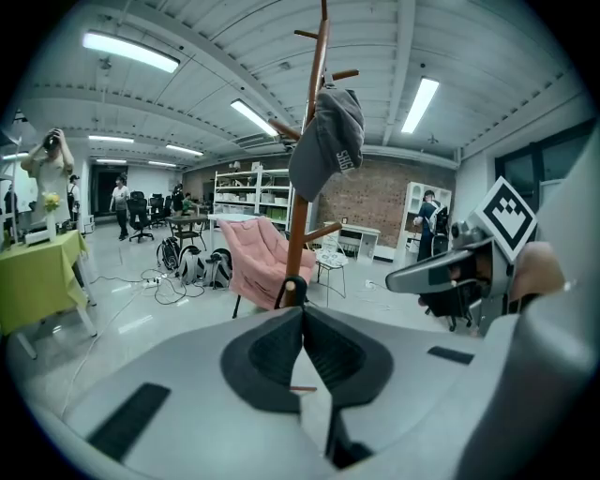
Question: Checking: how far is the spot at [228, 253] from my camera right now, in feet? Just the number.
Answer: 5.2

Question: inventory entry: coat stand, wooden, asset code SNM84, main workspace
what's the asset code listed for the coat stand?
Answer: the asset code listed for the coat stand is SNM84.

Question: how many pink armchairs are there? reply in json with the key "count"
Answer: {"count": 1}

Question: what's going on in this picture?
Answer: a gripper is in front of a wooden coat stand with a cap hanging on it, in a big workspace with a pink chair, tables, shelves and a few people in the background.

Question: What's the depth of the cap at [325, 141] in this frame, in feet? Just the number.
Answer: 0.7

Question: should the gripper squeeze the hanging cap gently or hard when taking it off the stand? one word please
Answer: gently

